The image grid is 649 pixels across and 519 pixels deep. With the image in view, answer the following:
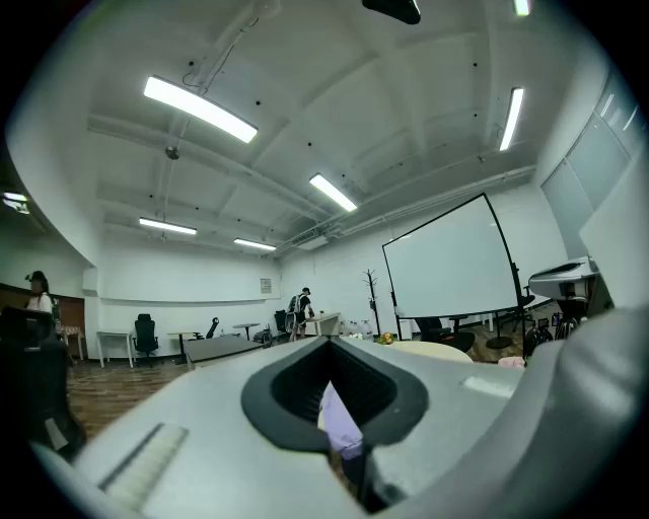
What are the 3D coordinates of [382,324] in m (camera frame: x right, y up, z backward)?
(1.321, -1.478, -3.355)

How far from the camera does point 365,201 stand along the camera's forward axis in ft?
9.82

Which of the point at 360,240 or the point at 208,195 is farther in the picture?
the point at 360,240

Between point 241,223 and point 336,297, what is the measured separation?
3.29m

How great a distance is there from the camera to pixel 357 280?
3964 millimetres

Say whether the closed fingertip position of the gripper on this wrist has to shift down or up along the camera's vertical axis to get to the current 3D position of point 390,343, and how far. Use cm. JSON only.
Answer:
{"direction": "down", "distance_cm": 50.1}

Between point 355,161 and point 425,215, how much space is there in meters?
2.02

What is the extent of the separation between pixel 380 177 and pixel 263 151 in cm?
258.1

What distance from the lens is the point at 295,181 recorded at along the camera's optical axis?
9.680 feet

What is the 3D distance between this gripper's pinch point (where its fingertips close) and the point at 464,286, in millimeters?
1437

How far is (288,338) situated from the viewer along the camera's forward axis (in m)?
4.75

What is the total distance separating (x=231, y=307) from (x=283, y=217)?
3142 millimetres

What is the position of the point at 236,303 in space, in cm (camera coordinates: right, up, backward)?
(-282.4, -129.7, -433.3)

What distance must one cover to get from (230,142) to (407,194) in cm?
382.4

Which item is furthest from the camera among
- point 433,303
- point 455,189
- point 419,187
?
point 419,187

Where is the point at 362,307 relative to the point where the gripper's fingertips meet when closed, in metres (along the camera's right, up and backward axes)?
(0.899, -1.097, -3.640)

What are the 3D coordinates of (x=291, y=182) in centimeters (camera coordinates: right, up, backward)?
(-73.7, 166.9, -295.9)

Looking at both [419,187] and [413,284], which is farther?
[419,187]

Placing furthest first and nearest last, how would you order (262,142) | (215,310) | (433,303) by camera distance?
1. (215,310)
2. (262,142)
3. (433,303)

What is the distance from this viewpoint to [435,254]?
1233 millimetres

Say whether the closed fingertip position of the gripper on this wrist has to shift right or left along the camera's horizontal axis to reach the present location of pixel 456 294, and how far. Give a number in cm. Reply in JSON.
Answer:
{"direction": "right", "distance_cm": 109.5}

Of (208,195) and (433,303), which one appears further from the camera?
(208,195)

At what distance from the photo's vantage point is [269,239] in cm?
440.8

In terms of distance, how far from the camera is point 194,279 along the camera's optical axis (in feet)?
11.40

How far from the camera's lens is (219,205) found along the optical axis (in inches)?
114.99

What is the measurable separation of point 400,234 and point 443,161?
2.10 metres

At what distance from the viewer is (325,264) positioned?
4.72 metres
